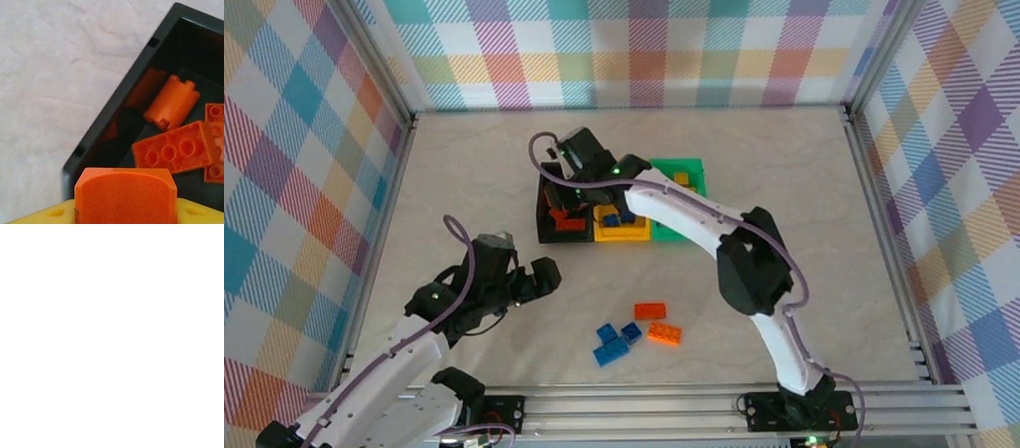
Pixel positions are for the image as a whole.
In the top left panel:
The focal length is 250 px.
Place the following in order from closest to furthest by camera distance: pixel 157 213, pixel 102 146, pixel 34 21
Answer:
pixel 157 213 < pixel 102 146 < pixel 34 21

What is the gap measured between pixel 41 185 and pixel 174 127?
147mm

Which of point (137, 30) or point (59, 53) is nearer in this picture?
point (137, 30)

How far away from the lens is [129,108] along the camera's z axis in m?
0.178

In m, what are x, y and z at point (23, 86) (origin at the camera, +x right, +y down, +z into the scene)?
(-0.103, -0.030, 0.293)

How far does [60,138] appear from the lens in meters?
0.260

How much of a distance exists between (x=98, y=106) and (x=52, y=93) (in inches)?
2.26

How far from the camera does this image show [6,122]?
0.286m

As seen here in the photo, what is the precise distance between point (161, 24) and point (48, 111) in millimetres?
157

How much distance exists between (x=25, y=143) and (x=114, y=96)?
0.491 feet

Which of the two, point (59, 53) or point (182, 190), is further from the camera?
point (59, 53)

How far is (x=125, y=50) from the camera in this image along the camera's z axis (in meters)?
0.267

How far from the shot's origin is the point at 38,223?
0.072 m

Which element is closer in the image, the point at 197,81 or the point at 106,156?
the point at 106,156

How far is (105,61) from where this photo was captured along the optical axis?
10.63 inches

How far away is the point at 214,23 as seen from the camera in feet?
0.528

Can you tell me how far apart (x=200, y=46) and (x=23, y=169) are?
0.688 feet

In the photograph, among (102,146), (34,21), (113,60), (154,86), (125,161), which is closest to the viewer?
(102,146)

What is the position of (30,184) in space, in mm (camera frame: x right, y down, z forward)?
(-84, 75, 255)

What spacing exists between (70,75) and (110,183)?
0.704ft

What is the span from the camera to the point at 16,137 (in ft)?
0.906

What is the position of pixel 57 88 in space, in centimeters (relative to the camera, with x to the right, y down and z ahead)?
(-6.1, -2.6, 27.9)

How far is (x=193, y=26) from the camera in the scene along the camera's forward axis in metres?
0.167
